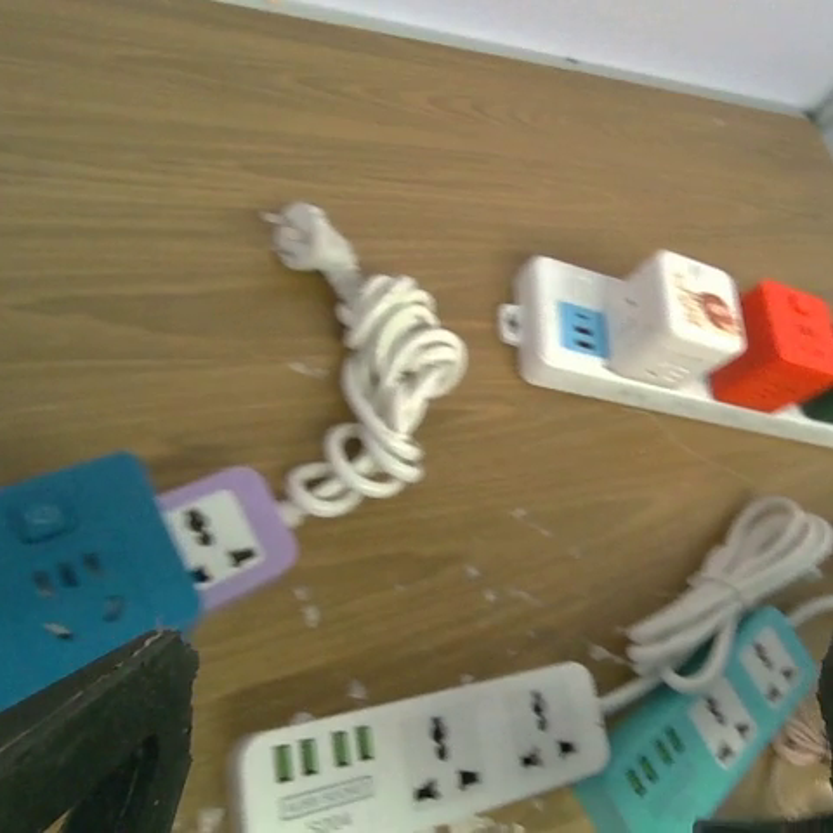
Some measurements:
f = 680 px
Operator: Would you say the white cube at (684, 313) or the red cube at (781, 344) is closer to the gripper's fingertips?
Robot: white cube
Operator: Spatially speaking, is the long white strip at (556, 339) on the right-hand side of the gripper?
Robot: yes
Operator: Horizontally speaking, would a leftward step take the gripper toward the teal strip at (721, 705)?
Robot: no
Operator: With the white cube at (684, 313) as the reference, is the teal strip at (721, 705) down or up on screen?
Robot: down
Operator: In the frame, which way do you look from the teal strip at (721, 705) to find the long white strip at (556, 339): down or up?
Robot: up
